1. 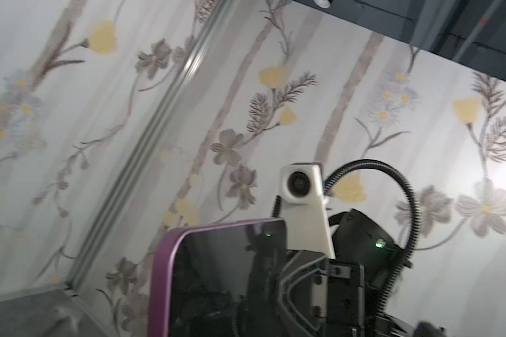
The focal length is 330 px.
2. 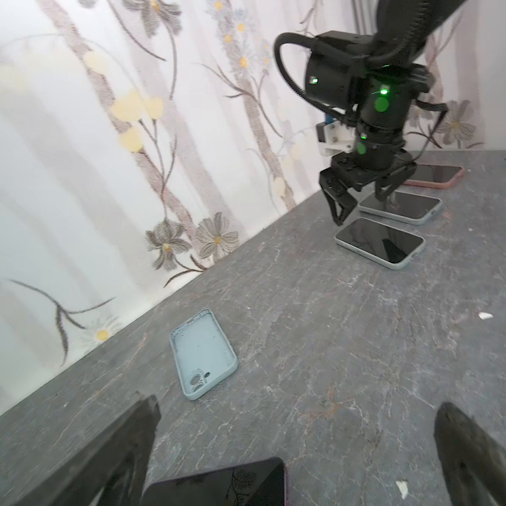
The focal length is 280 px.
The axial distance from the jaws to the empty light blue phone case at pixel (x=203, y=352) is 248 millimetres.
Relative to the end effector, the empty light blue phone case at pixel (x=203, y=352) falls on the left.
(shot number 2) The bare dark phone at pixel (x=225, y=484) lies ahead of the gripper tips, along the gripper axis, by 83 millimetres.
